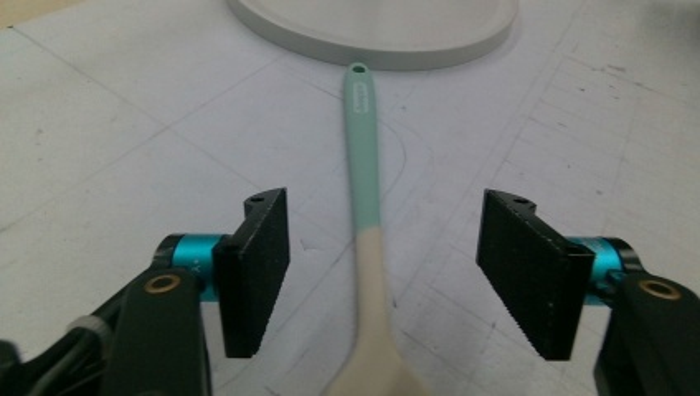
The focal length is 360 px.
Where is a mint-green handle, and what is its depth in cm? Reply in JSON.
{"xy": [360, 103], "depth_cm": 17.4}
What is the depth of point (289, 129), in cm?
16.8
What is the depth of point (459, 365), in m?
0.111
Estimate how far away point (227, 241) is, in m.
0.072
